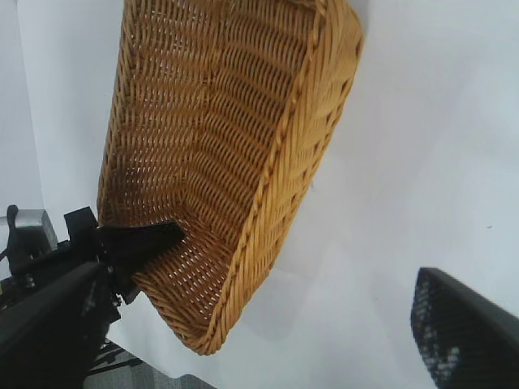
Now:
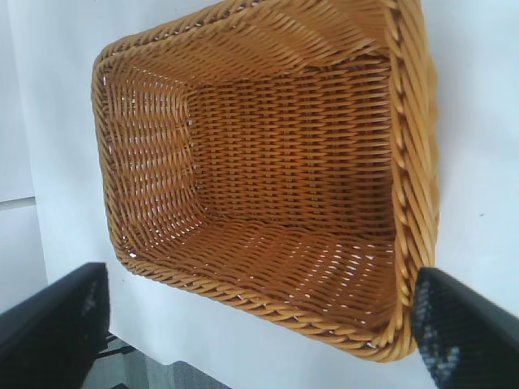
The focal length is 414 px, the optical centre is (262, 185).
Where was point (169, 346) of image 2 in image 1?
[176, 357]
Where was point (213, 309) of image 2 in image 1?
hidden
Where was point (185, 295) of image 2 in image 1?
hidden
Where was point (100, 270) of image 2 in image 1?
on the gripper
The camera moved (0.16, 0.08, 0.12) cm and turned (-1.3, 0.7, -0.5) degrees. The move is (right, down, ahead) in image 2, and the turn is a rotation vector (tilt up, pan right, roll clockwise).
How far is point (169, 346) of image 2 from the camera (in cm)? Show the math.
Match in image 1: (176, 357)
Lens distortion: small
Corrected for the turn = (176, 357) rotated by (1.3, -0.7, 0.5) degrees = (170, 346)
Shift in x = 170 - 169 = 1 px, too small to triangulate
Depth ≈ 47.9 cm
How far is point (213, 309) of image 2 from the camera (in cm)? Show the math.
Match in image 1: hidden, so can't triangulate
Depth ≈ 42.1 cm
